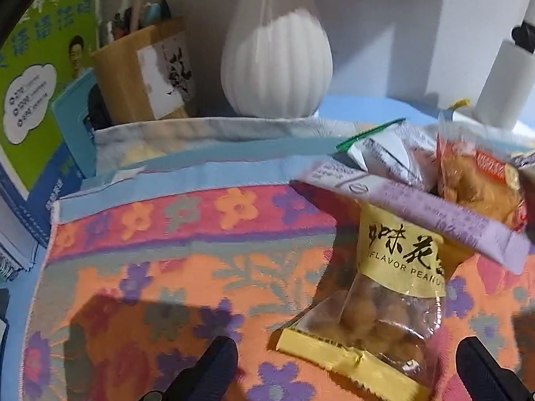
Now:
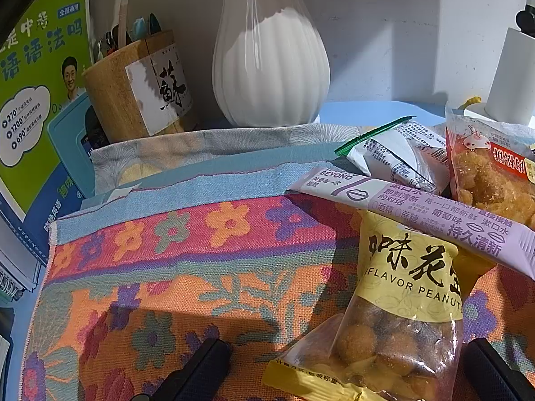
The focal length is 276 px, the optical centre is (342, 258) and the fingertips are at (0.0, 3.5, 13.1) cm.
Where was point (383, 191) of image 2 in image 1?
[381, 187]
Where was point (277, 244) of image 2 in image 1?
[284, 228]
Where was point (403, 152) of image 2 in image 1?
[398, 152]
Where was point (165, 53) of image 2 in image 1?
[176, 40]
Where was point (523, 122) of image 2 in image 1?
[508, 127]
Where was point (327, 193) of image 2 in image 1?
[330, 185]
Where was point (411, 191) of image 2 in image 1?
[404, 188]
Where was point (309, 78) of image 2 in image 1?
[314, 75]
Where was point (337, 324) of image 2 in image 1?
[343, 298]
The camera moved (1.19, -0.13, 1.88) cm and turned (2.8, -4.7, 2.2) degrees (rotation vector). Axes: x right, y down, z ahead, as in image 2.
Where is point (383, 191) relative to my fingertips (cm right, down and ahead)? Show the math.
Same point in image 1: (381, 187)
Lens distortion: small
Corrected for the turn = (381, 187) rotated by (-2.8, 4.7, -2.2) degrees = (401, 198)
Shift in x = 401 - 383 = 18 px
Pixels from centre = 401 - 342 = 59 px
Depth = (focal length * move right - pixels from centre * move ahead) / shift = (276 * 1.19 - 59 * 1.88) / 18 = (328.44 - 110.92) / 18 = 217.52 / 18 = 12.1 cm
Right of the camera = (x - centre x) * depth / focal length = (383 - 342) * 12.1 / 276 = 1.8 cm
Down from the camera = (y - centre y) * depth / focal length = (191 - 258) * 12.1 / 276 = -2.9 cm
From the fingertips = (right, down, depth) - fingertips = (1.8, -2.9, 12.1) - (0.0, 3.5, 13.1) = (1.8, -6.4, -1.0) cm
Would closing now pinch that exact spot? no
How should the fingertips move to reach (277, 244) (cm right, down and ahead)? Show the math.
Same point in image 1: (284, 228)
Lens distortion: small
Corrected for the turn = (284, 228) rotated by (-2.8, 4.7, -2.2) degrees = (307, 244)
Shift in x = 307 - 277 = 30 px
Pixels from centre = 307 - 342 = -35 px
Depth = (focal length * move right - pixels from centre * move ahead) / shift = (276 * 1.19 - (-35) * 1.88) / 30 = (328.44 - (-65.8)) / 30 = 394.24 / 30 = 13.1 cm
Right of the camera = (x - centre x) * depth / focal length = (277 - 342) * 13.1 / 276 = -3.1 cm
Down from the camera = (y - centre y) * depth / focal length = (244 - 258) * 13.1 / 276 = -0.7 cm
From the fingertips = (right, down, depth) - fingertips = (-3.1, -0.7, 13.1) - (0.0, 3.5, 13.1) = (-3.1, -4.2, 0.0) cm
Would closing now pinch that exact spot? no
